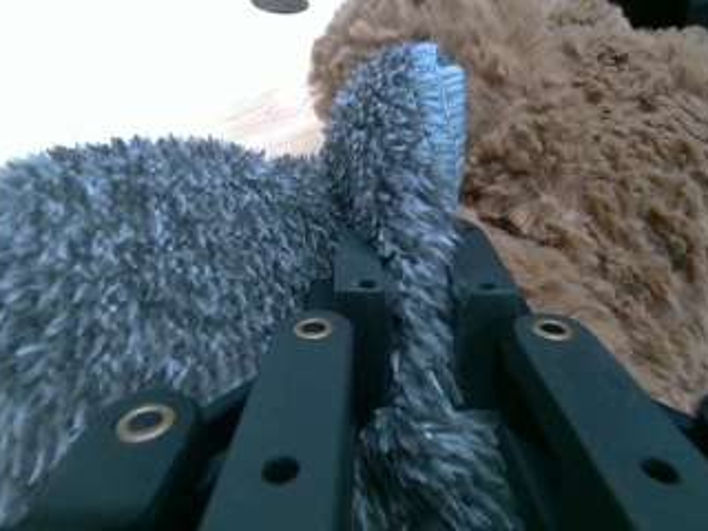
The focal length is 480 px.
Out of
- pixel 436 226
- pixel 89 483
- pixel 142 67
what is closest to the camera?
pixel 89 483

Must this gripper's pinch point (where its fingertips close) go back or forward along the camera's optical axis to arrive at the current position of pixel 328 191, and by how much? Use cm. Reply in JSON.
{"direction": "forward", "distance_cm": 2.6}

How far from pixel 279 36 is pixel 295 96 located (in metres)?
0.08

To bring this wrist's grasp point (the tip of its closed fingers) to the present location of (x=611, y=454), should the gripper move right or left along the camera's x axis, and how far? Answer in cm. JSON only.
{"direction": "right", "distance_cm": 1.8}

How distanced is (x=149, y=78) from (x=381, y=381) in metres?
0.31

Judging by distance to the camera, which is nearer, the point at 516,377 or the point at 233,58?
the point at 516,377

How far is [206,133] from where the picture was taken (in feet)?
0.95

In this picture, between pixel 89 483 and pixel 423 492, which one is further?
pixel 423 492

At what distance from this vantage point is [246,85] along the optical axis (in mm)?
328

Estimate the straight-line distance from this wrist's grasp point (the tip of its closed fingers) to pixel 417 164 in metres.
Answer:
0.02

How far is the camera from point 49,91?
0.30 metres

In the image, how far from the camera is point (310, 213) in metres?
0.13

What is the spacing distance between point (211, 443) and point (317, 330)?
23 millimetres

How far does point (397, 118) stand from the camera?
110 mm

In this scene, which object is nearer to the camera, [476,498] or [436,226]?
[476,498]

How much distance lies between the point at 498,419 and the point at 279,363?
39 mm

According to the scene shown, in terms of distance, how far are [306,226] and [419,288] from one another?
4.5 cm

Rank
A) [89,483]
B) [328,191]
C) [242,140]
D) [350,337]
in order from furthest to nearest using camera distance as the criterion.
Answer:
[242,140] > [328,191] > [350,337] > [89,483]

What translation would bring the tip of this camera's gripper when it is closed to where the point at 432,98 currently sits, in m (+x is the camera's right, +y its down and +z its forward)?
(0.008, -0.034, 0.002)

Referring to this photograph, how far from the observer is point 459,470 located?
74mm

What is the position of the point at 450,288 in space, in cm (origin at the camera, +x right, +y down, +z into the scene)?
(1.8, 0.4, 9.0)

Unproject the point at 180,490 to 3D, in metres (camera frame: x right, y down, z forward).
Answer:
(-0.020, 0.026, 0.057)

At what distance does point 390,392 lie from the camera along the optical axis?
0.08 meters

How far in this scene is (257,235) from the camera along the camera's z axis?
0.12 metres

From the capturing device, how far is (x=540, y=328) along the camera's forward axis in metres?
0.07

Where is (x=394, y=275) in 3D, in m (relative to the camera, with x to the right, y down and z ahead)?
(0.008, 0.002, 0.091)

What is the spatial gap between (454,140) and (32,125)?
10.76 inches
